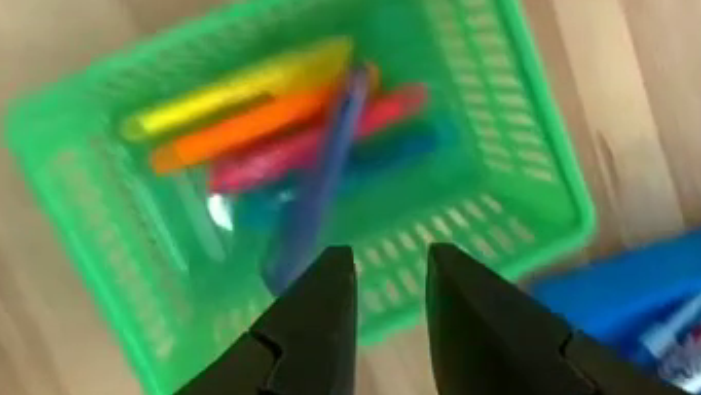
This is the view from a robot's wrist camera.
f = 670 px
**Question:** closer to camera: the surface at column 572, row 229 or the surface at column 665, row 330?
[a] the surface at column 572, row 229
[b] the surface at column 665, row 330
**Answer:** a

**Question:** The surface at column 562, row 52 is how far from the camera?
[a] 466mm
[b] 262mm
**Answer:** b

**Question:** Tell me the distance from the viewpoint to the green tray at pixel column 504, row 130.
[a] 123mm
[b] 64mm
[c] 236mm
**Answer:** c

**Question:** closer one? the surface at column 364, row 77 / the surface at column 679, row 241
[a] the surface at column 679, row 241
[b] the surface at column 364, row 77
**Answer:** b

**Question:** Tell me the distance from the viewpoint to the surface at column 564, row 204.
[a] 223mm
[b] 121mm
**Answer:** a

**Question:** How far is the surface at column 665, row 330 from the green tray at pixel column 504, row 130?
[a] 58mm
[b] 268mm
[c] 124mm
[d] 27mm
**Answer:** c

